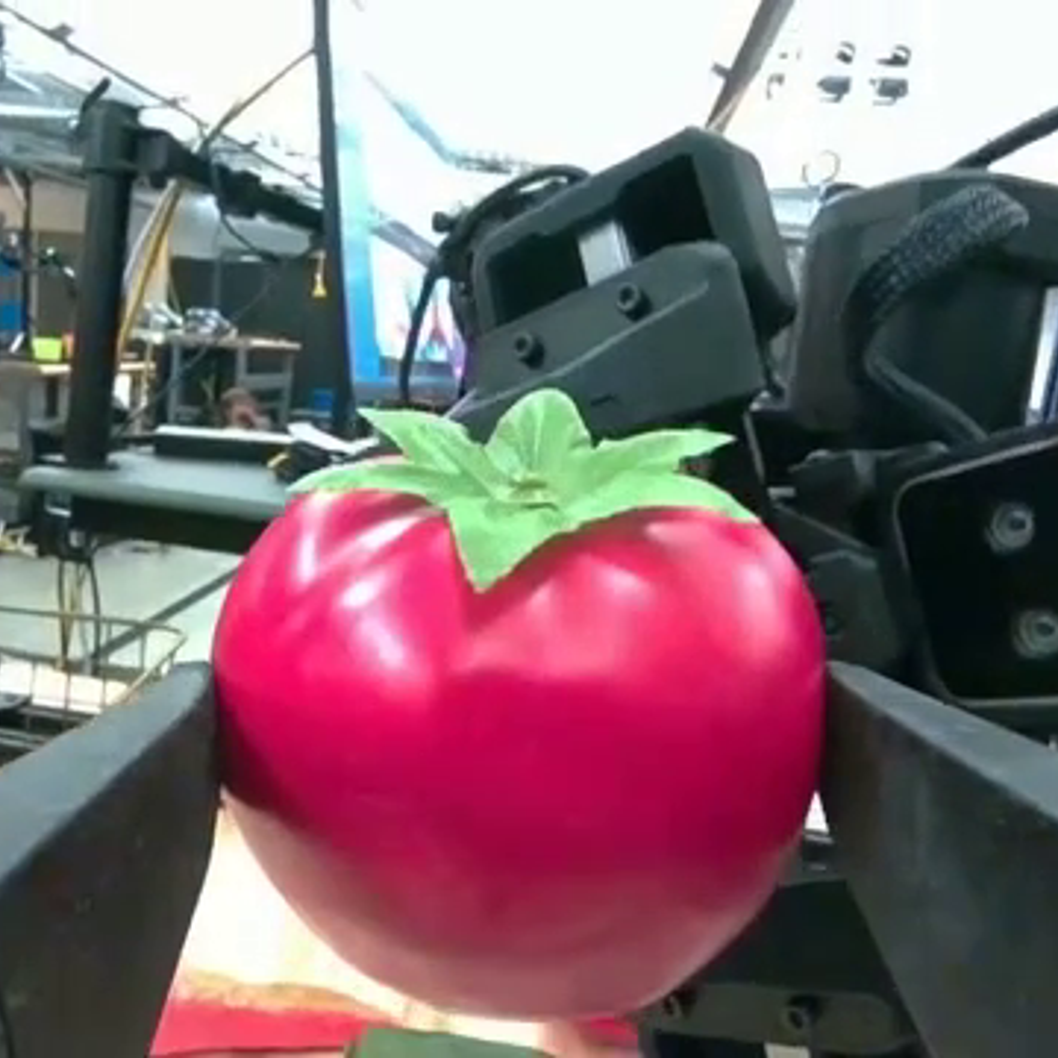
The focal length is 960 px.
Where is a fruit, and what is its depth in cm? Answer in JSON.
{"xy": [521, 645], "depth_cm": 8.8}
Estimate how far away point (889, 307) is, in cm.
21.8
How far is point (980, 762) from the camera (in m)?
0.078
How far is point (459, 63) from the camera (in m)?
4.168
